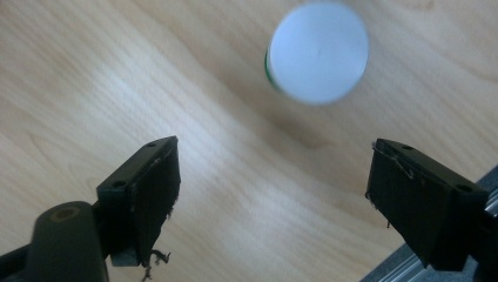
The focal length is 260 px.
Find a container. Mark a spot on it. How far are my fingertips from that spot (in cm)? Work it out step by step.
Where the fingertips would meet: pixel (268, 155), depth ≈ 11.2 cm
Container: pixel (320, 53), depth ≈ 10.2 cm
Forward = object depth - fingertip depth = 10.2 - 11.2 = -1.0 cm
Right of the fingertips ≈ 2.0 cm
Down from the fingertips ≈ -4.2 cm
Straight-line distance = sqrt(forward^2 + right^2 + down^2) = sqrt((-1.0)^2 + 2.0^2 + (-4.2)^2) = 4.8 cm
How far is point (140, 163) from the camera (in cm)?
7.5
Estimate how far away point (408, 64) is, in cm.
15.4
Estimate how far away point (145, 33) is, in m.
0.153
